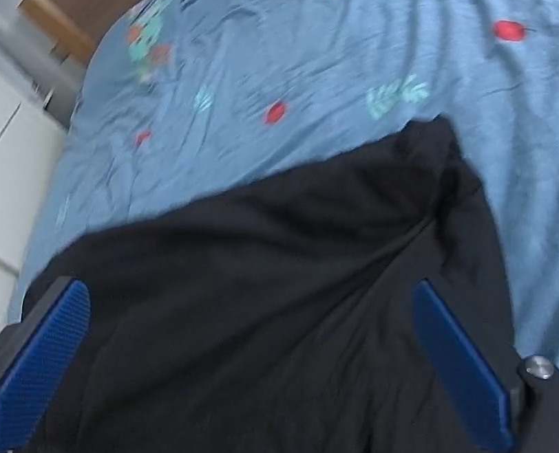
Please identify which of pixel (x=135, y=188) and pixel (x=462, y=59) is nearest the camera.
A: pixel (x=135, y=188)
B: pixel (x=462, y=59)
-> B
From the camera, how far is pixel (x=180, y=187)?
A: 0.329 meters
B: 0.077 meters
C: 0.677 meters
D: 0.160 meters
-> C
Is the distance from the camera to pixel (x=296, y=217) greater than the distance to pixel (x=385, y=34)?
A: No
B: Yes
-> A
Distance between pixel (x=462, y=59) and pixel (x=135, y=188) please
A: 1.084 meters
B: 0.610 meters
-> B
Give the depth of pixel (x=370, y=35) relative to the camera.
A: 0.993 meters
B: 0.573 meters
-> B
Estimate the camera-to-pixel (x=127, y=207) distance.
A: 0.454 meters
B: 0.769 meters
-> B
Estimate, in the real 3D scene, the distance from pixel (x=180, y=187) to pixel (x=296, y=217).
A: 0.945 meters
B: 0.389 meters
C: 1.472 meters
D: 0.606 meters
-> B
